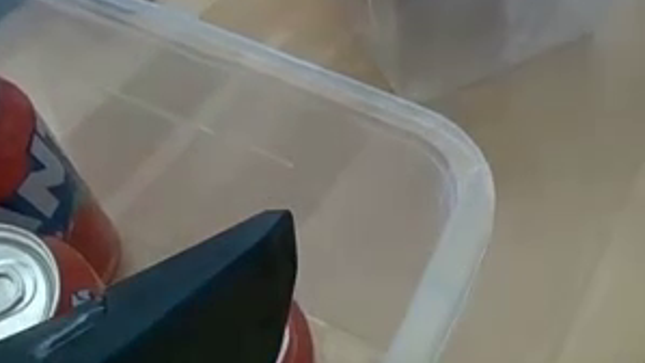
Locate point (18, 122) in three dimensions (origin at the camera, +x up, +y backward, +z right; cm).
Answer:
(2.1, -26.3, -10.4)

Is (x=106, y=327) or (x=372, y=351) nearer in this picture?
(x=106, y=327)

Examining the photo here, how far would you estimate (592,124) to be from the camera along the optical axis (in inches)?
15.01

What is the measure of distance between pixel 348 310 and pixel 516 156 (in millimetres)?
125

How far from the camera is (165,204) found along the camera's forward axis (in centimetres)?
37.5

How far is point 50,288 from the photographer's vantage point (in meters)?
0.219

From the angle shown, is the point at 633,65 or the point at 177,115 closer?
the point at 177,115

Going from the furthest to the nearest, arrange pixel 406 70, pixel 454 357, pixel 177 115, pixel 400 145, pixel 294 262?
pixel 406 70, pixel 454 357, pixel 177 115, pixel 400 145, pixel 294 262

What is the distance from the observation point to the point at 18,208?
10.47 inches

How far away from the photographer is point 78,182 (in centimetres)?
30.7

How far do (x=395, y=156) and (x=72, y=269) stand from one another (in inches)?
4.04

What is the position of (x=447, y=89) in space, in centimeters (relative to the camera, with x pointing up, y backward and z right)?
(5.4, -40.2, 7.4)

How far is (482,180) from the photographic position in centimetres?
19.8

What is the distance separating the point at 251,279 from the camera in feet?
0.306

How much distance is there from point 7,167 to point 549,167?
0.832 feet

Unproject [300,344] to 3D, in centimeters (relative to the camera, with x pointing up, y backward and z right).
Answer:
(-4.6, -20.8, -0.5)

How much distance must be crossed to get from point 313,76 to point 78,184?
5.12 inches

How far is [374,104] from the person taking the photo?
215 millimetres

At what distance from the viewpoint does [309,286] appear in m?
0.344

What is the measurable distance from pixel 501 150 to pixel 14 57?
23.5cm

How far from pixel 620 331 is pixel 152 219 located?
0.772ft

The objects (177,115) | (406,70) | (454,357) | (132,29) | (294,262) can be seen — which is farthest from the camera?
(406,70)

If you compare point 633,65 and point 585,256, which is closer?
point 585,256
